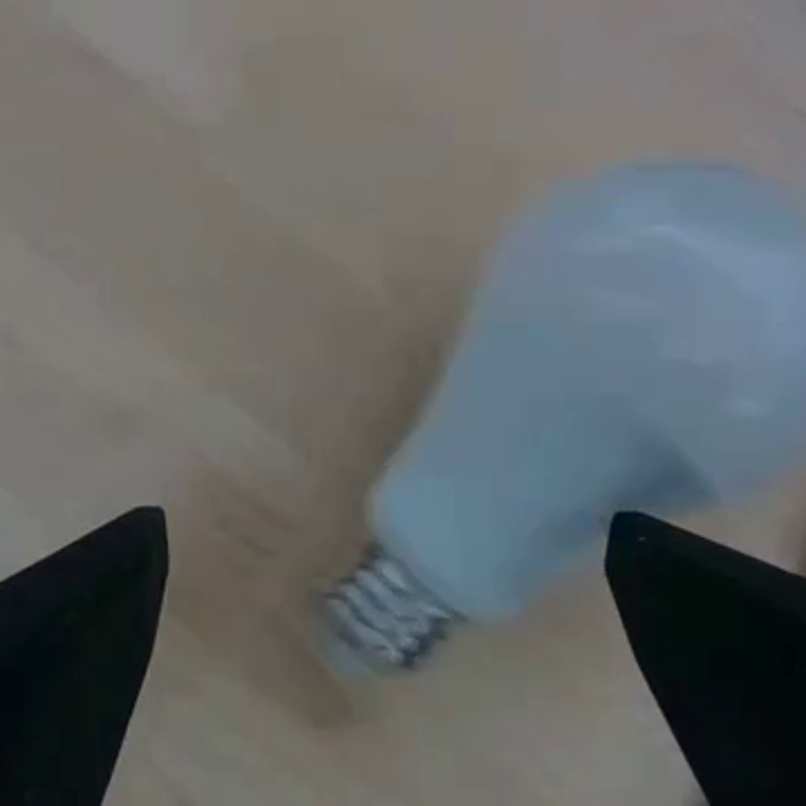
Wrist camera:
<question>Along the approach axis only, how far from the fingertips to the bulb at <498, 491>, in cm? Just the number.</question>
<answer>1.4</answer>
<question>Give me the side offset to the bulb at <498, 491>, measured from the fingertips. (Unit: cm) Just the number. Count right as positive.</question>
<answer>1.9</answer>
